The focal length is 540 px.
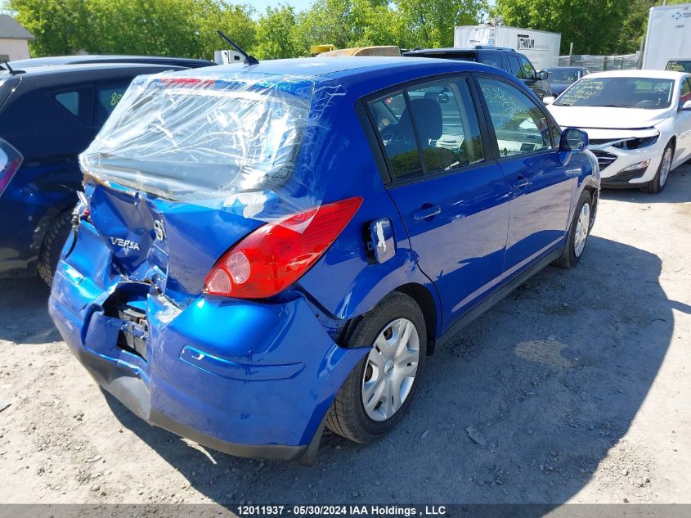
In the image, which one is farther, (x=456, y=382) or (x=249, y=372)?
(x=456, y=382)

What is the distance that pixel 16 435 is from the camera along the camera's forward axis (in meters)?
2.84

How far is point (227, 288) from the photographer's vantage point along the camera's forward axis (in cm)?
207

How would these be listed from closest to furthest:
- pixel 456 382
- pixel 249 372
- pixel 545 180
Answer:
pixel 249 372 → pixel 456 382 → pixel 545 180

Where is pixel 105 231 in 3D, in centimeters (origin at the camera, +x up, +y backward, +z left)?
(13, -265, 118)

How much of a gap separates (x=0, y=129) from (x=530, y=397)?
4070mm

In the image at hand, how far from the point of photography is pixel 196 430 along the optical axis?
2.12 meters

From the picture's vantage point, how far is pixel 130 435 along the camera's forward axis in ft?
9.23

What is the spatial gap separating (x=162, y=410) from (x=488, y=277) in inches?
82.5

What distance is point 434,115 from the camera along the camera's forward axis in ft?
9.74

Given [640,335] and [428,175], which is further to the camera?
[640,335]

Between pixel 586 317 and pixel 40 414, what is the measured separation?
3.69 metres

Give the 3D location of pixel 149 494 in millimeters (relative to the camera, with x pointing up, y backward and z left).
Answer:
(-1060, -2436, 884)

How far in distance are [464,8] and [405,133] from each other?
114 feet

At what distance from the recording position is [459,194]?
116 inches

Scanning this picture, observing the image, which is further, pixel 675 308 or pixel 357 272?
pixel 675 308

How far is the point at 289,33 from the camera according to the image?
151 feet

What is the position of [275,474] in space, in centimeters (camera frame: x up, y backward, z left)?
(-101, -255, 33)

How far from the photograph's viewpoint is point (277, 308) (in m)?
2.04

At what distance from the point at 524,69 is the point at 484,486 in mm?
11859

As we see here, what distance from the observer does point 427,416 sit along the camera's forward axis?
296 cm

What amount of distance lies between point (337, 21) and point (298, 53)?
3.99 m

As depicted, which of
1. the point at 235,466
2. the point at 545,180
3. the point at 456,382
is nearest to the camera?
the point at 235,466
